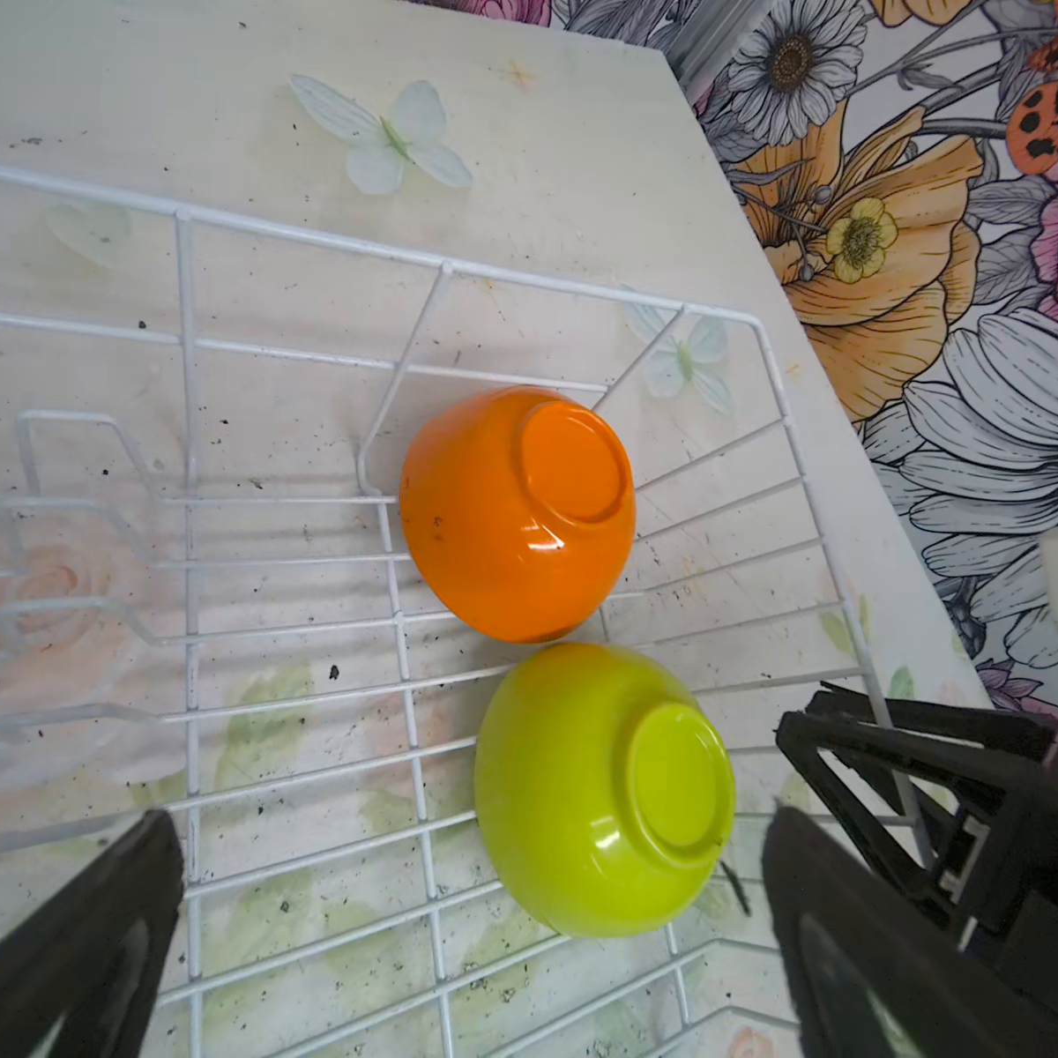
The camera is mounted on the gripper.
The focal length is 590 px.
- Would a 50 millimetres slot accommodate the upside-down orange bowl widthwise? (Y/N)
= N.
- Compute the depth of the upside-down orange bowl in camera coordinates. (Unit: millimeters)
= 236
